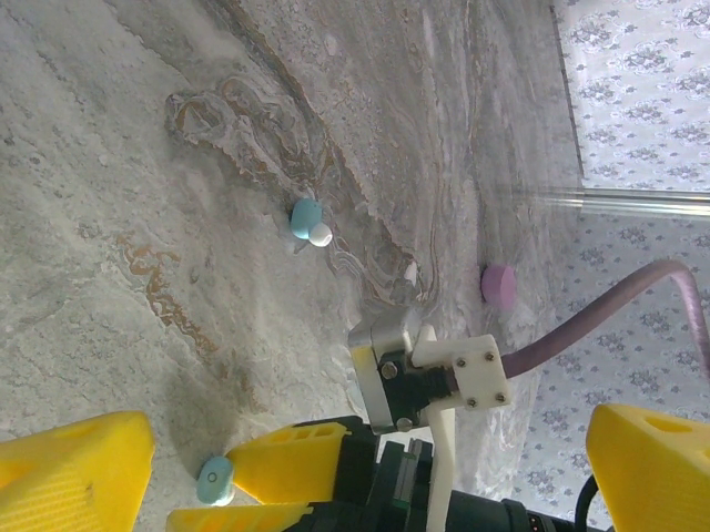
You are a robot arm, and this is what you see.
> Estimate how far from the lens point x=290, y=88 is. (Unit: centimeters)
It's roughly 22.1 centimeters from the lens.
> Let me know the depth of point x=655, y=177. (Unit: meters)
Depth: 0.836 meters.
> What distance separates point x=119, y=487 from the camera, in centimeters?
8.2 centimeters or so.
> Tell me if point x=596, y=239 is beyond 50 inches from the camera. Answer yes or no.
no
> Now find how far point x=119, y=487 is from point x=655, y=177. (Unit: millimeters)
Around 998 millimeters, point to point.
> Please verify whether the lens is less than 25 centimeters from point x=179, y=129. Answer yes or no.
yes
